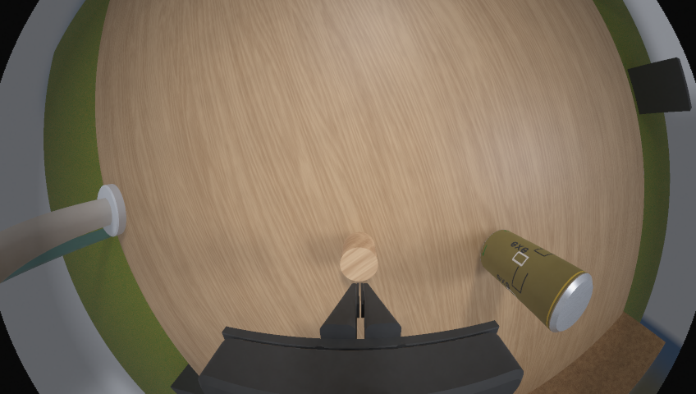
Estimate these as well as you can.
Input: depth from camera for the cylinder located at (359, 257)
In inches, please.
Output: Approx. 7.4 in.
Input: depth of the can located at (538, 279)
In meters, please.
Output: Approx. 0.127 m.
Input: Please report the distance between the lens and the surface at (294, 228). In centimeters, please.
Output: Approx. 23.3 cm.
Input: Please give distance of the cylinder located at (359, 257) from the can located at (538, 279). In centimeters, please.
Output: Approx. 15.4 cm.
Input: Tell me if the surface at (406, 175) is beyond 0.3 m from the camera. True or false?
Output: False.
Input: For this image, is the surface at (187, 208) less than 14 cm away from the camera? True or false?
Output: False.
